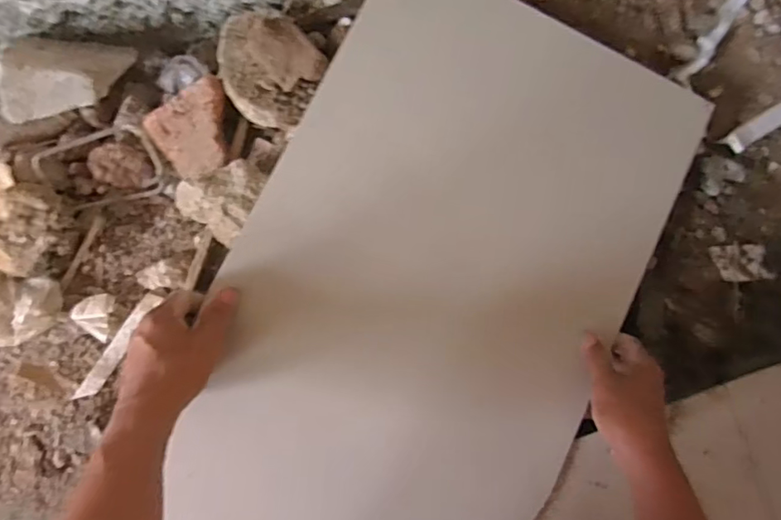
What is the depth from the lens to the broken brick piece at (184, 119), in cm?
50.3
